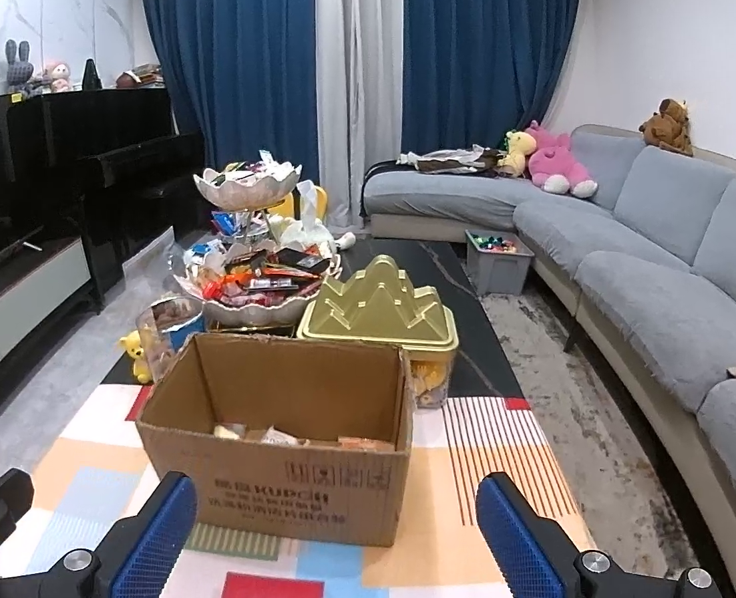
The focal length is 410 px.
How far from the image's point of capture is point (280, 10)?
219.9cm

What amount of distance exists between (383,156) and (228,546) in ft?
8.713

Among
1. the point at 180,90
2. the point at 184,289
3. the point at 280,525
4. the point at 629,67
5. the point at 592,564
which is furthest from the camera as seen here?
the point at 180,90

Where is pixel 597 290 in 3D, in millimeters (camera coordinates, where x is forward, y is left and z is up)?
(1135, -708, 49)

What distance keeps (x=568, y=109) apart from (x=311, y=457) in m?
3.112

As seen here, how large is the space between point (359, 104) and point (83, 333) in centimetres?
208.7

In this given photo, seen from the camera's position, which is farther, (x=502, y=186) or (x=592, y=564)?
(x=502, y=186)

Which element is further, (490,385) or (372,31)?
(372,31)

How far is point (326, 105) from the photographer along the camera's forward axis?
2479 mm

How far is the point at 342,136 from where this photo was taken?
257.5cm

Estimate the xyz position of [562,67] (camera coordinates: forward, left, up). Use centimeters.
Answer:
(238.5, -140.2, 170.8)

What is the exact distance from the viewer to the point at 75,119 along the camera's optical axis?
1.521m

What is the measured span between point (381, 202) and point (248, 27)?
1575 mm

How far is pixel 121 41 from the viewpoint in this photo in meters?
2.131

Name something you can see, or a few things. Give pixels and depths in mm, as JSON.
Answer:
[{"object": "gold mountain-shaped lid", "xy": [379, 305], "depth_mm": 512}]

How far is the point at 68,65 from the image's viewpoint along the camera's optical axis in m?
1.619

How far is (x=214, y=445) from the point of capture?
298 mm

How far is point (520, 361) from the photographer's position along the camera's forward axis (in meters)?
1.359
